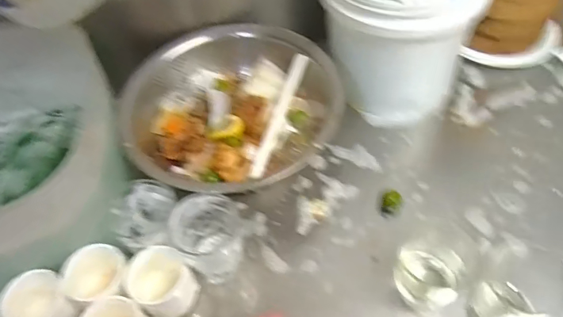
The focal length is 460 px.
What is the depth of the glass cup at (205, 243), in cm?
54.1
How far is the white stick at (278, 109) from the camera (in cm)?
62.1
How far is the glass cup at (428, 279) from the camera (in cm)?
51.9
